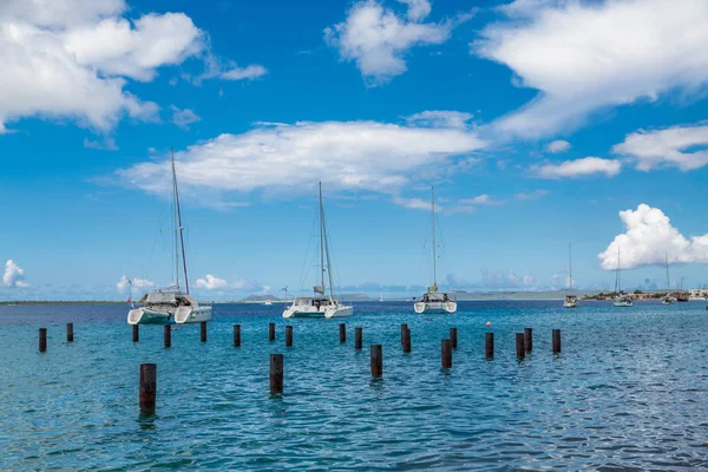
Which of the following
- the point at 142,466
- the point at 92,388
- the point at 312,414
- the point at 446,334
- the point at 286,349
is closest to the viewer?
the point at 142,466

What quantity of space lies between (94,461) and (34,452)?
217 cm

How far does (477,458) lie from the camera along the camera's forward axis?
15344mm

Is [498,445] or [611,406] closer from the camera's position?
[498,445]

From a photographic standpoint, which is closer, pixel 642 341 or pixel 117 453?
pixel 117 453

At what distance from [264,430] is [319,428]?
1.66 metres

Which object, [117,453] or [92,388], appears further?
[92,388]

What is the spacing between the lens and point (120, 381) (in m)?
29.2

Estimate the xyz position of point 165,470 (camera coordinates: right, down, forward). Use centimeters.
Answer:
(-454, 565, 1484)

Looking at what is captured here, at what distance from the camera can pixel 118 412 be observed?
2155 centimetres

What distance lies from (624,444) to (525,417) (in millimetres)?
3948

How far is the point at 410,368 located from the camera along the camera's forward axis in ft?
108

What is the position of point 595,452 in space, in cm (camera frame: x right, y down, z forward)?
(618, 554, 1576)

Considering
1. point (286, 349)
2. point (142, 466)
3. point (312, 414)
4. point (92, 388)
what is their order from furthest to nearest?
point (286, 349), point (92, 388), point (312, 414), point (142, 466)

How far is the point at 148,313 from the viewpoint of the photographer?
7212 cm

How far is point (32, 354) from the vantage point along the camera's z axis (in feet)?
144

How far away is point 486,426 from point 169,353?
31.2m

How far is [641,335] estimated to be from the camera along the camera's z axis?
56938 mm

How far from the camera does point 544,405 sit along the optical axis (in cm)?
2205

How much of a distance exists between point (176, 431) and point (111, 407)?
5.05 meters

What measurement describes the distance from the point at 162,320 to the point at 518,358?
5067cm

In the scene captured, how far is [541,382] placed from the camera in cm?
2722

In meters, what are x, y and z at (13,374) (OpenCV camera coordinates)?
(-17.94, 7.31, 32.44)
